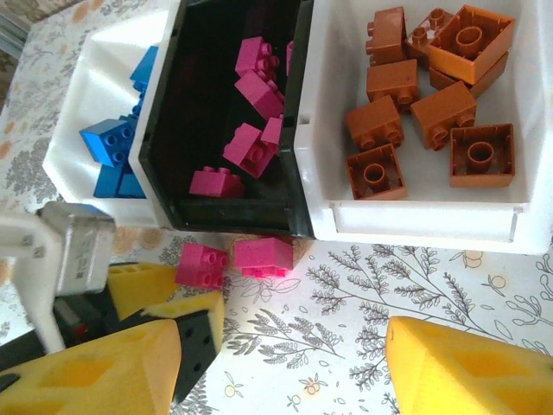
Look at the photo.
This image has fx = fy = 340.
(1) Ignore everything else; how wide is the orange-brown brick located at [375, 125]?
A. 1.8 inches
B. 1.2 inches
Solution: B.
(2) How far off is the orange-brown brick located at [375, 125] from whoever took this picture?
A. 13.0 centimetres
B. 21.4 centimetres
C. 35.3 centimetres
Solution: B.
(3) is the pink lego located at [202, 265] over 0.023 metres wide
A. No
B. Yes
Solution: B.
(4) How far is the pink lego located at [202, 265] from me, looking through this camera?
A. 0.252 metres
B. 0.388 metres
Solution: A.
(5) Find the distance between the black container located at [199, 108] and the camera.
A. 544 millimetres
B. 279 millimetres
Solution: B.
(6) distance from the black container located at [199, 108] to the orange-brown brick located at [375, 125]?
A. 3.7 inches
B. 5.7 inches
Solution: B.
